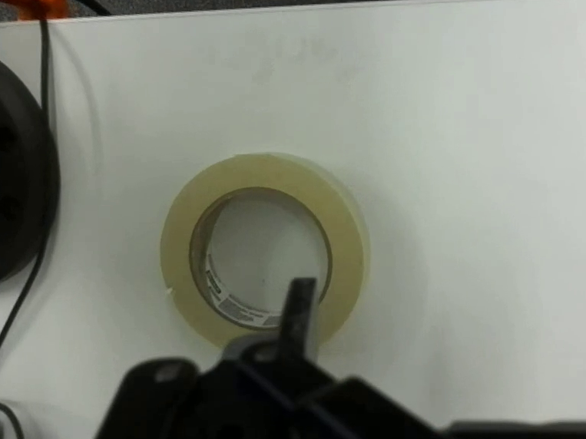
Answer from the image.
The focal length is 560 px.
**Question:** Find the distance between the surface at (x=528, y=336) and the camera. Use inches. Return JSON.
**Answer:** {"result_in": 11.8}

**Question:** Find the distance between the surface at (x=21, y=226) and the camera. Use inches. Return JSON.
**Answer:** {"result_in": 14.1}

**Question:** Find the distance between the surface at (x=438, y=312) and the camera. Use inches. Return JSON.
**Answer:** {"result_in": 12.2}

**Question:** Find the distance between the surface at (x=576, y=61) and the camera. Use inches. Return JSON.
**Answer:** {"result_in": 10.6}

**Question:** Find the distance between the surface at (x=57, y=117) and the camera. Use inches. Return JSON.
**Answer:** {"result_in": 14.0}

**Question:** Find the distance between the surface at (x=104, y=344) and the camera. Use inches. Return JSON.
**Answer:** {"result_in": 14.9}

